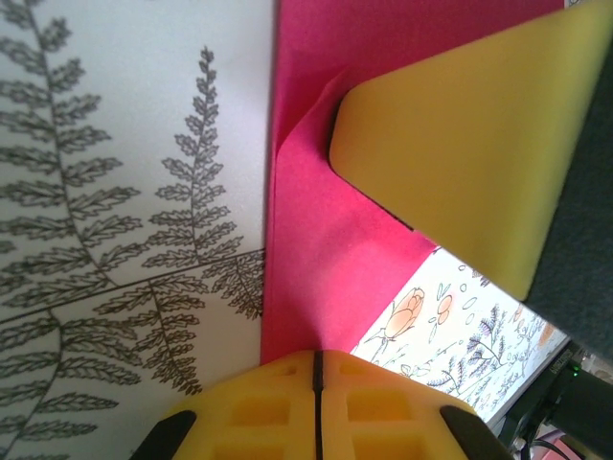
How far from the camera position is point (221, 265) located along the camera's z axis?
0.066 meters

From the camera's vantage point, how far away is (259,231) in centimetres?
6.9

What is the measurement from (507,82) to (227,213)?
4.5 cm

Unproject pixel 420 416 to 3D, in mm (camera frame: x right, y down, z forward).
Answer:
(18, 30, 61)

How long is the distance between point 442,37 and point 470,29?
11 millimetres

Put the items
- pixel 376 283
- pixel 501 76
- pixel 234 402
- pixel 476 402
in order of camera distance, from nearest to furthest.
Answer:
1. pixel 501 76
2. pixel 234 402
3. pixel 376 283
4. pixel 476 402

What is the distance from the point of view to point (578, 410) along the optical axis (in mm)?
330

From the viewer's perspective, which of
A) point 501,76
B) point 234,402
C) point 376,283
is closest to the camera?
point 501,76

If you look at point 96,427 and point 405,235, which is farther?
point 405,235

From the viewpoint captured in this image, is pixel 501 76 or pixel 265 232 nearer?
pixel 501 76

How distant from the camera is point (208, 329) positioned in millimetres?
69

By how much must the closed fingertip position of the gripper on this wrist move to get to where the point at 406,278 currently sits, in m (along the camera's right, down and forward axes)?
(0.026, -0.020, 0.015)

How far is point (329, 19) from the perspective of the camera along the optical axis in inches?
2.42

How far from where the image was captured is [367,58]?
70mm

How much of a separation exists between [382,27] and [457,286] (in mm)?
99

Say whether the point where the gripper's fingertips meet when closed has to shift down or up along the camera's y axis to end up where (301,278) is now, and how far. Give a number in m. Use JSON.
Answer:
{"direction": "up", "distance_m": 0.024}

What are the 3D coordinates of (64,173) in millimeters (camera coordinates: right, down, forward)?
(-30, -7, 46)

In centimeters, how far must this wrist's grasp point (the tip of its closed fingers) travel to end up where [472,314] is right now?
9.5

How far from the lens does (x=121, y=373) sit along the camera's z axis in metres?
0.061

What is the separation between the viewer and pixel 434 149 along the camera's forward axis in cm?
5.1

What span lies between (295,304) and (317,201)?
2.4 cm

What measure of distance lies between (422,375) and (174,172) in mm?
131

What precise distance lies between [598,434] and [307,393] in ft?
1.248

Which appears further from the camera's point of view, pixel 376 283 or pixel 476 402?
pixel 476 402

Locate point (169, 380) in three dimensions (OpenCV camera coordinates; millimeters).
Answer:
(-26, 28, 68)

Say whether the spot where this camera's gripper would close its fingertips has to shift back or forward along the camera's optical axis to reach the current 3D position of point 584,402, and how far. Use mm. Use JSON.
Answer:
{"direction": "forward", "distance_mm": 235}

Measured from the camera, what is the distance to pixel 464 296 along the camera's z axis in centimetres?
14.6
